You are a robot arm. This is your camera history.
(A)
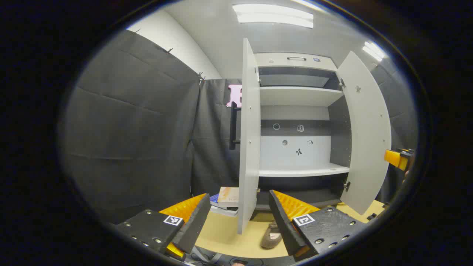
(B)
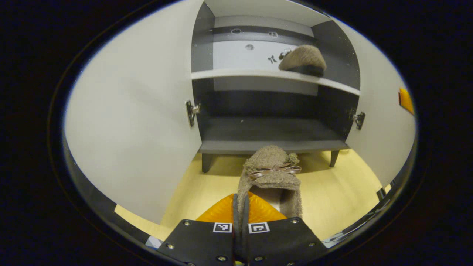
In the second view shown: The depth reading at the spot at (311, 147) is 10.9 inches.
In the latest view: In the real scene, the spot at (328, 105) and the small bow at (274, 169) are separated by 18.2 inches, point to point.
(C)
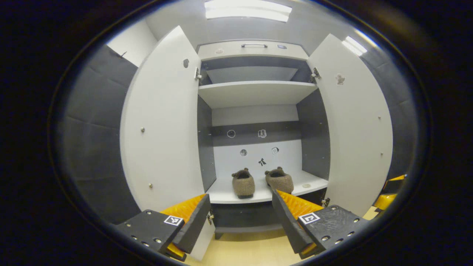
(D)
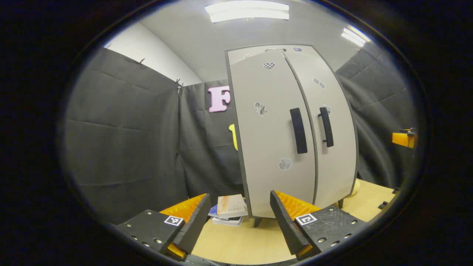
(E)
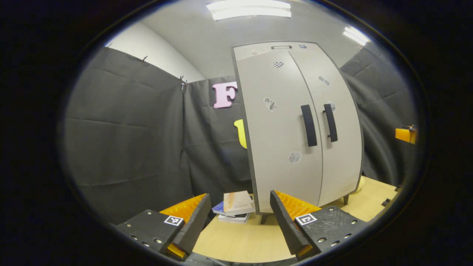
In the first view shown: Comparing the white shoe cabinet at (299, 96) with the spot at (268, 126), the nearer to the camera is the white shoe cabinet at (299, 96).
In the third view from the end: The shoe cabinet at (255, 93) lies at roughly 19.8 inches from the camera.
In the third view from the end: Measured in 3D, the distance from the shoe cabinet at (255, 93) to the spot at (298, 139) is 15.4 inches.
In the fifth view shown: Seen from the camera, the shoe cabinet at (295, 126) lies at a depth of 14.9 inches.
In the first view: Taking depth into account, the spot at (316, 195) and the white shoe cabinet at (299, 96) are 26.6 inches apart.
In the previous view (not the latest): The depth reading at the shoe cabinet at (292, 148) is 14.9 inches.
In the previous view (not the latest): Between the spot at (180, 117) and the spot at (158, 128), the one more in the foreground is the spot at (158, 128).
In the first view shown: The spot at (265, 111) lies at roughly 32.0 inches from the camera.
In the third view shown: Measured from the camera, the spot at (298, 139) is 24.9 inches away.
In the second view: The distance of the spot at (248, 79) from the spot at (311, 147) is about 15.1 inches.
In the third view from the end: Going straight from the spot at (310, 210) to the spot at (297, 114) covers 26.8 inches.
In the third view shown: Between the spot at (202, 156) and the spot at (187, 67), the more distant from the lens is the spot at (202, 156).
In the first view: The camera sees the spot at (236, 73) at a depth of 104.4 inches.
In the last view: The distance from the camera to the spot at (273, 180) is 15.8 inches.
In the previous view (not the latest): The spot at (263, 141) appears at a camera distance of 16.4 inches.
